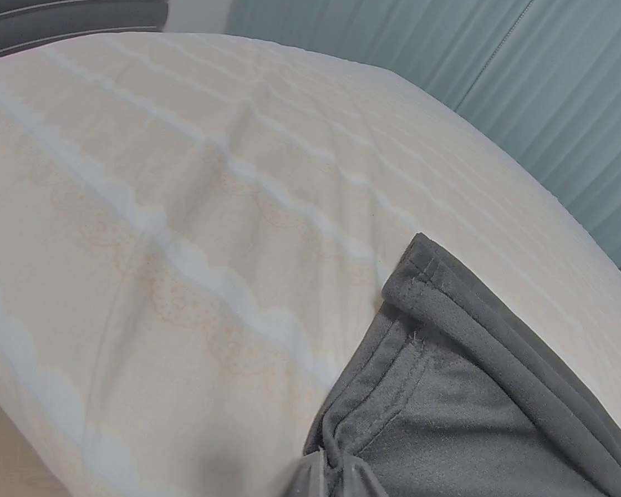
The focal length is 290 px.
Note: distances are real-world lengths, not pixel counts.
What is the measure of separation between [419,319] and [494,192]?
1.299 feet

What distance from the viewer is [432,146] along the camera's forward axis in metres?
0.425

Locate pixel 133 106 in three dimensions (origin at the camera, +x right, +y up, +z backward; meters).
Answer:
(-0.133, 0.112, -0.197)

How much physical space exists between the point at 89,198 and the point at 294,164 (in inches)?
5.23

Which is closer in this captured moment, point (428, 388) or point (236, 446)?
point (236, 446)

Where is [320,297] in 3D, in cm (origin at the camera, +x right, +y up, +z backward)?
(0.4, -2.3, -13.4)

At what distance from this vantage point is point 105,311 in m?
0.093

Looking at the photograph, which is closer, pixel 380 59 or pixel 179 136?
pixel 179 136

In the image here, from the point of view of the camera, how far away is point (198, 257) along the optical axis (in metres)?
0.124

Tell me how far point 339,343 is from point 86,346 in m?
0.099

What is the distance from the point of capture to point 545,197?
78.7 centimetres

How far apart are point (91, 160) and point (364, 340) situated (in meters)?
0.176

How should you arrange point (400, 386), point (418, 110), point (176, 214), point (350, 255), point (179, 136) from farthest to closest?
point (418, 110) → point (179, 136) → point (350, 255) → point (176, 214) → point (400, 386)

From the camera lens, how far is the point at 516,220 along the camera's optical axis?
37.5cm

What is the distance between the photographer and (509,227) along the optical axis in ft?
1.100

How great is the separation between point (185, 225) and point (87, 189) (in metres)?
0.056

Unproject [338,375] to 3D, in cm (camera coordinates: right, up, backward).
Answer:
(1.1, -5.0, -10.7)

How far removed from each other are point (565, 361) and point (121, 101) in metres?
0.427

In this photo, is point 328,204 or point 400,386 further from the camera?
point 328,204

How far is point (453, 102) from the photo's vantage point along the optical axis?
1368 millimetres

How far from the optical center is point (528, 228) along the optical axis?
383 mm

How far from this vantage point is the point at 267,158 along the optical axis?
0.203 meters

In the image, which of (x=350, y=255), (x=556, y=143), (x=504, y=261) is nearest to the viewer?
(x=350, y=255)
